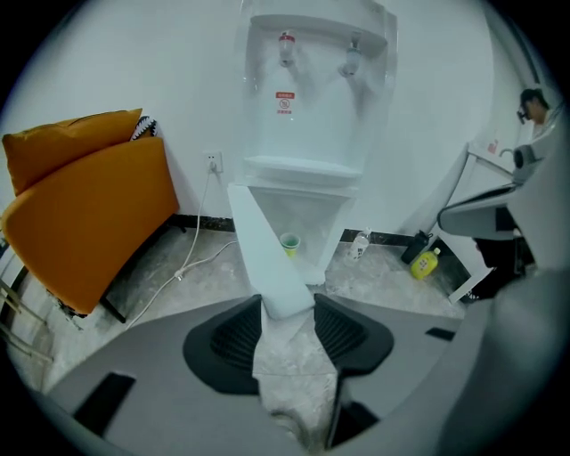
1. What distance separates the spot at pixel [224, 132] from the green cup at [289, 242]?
approx 50 centimeters
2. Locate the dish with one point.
I don't see any dish in this image.
